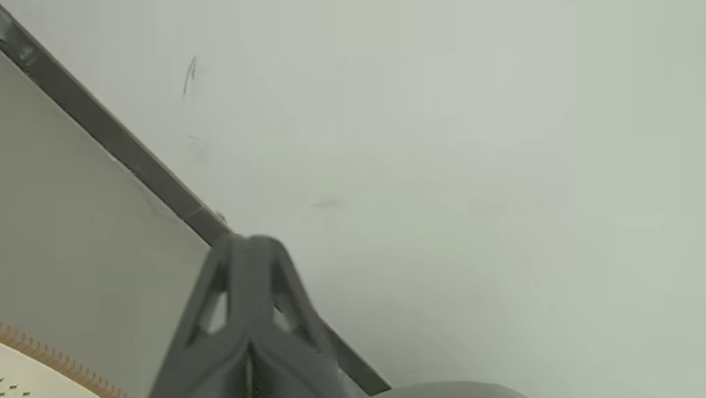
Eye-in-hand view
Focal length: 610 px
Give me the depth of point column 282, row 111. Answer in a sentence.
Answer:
Looking through the camera, point column 282, row 111 is about 821 mm away.
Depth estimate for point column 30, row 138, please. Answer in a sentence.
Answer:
The estimated depth of point column 30, row 138 from the camera is 736 mm.
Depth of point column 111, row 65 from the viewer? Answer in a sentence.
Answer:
Point column 111, row 65 lies at roughly 788 mm from the camera.
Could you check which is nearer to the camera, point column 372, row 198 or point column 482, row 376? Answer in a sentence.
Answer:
Of point column 372, row 198 and point column 482, row 376, the camera is closer to point column 372, row 198.
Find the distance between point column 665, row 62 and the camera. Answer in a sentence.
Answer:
Measured from the camera, point column 665, row 62 is 761 mm away.
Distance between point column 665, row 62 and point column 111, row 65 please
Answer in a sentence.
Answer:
From point column 665, row 62 to point column 111, row 65 it is 684 mm.
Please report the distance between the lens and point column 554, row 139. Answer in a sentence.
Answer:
The range from the camera to point column 554, row 139 is 828 mm.
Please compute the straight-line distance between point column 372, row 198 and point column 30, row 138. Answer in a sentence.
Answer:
distance from point column 372, row 198 to point column 30, row 138 is roughly 475 mm
